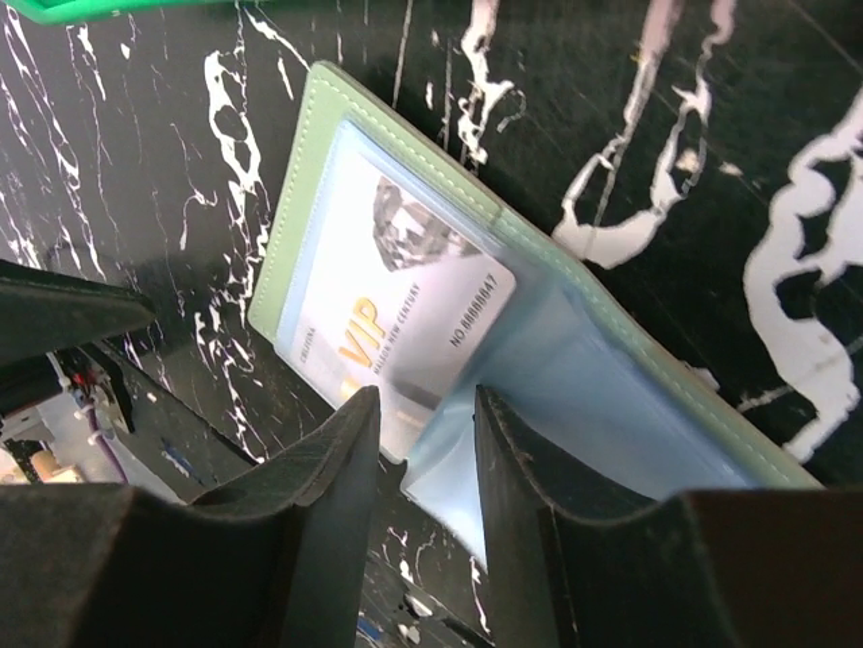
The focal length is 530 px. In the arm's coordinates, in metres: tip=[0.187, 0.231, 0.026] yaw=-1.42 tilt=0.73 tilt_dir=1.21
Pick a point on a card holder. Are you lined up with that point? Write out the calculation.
Card holder: at (571, 361)
Going straight down, the gripper lands at: (433, 394)
Gap right in the picture ≈ 0.038 m
Gap up in the picture ≈ 0.026 m
Picture right, in the arm's axes = (cos(yaw), sin(yaw)) = (cos(-1.42), sin(-1.42)) = (0.150, -0.989)
Picture up, in the arm's axes = (-sin(yaw), cos(yaw)) = (0.989, 0.150)
Move = gap right × picture right + gap up × picture up = 0.038 × (0.150, -0.989) + 0.026 × (0.989, 0.150) = (0.031, -0.034) m
Goal = tip + move = (0.187, 0.231) + (0.031, -0.034) = (0.218, 0.197) m
Distance to move = √(0.031² + (-0.034)²) = 0.046 m
Lined up (within 0.02 m)? 0.046 ≥ 0.02, so no
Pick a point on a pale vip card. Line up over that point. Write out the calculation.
Pale vip card: at (402, 300)
Going straight down, the gripper lands at: (433, 394)
Gap right in the picture ≈ -0.009 m
Gap up in the picture ≈ 0.028 m
Picture right, in the arm's axes = (cos(yaw), sin(yaw)) = (cos(-1.42), sin(-1.42)) = (0.150, -0.989)
Picture up, in the arm's axes = (-sin(yaw), cos(yaw)) = (0.989, 0.150)
Move = gap right × picture right + gap up × picture up = -0.009 × (0.150, -0.989) + 0.028 × (0.989, 0.150) = (0.026, 0.013) m
Goal = tip + move = (0.187, 0.231) + (0.026, 0.013) = (0.213, 0.244) m
Distance to move = √(0.026² + 0.013²) = 0.029 m
Lined up to begin with (within 0.02 m)? 0.029 ≥ 0.02, so no
